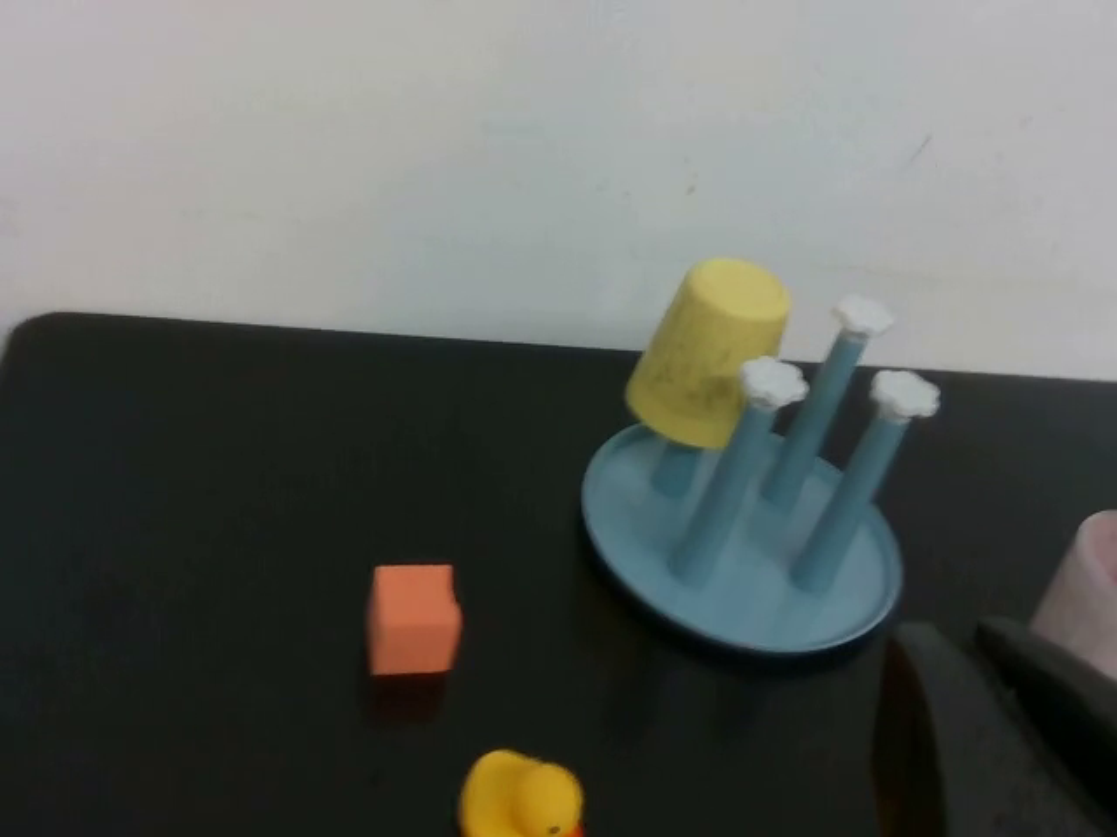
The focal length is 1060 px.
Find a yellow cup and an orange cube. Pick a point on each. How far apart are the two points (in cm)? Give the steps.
Yellow cup: pixel (723, 321), depth ≈ 54.7 cm
Orange cube: pixel (412, 626), depth ≈ 48.4 cm
Offset across the image ≈ 21.0 cm
Depth offset = 54.7 − 48.4 = 6.3 cm
Distance = √(offset across the image² + depth offset²) = √(21.0² + 6.3²) = 21.9 cm
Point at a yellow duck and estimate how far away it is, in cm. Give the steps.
Position in the image: (517, 794)
Opposite edges: (463, 793), (580, 793)
Apparent size = 580 − 463 = 117 px
Real size ≈ 5.1 cm
Distance = focal length × real size / apparent size = 1060 × 5.1 / 117 = 46.2 cm
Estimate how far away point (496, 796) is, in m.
0.441
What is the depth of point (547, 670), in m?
0.521
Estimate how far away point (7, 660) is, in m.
0.456
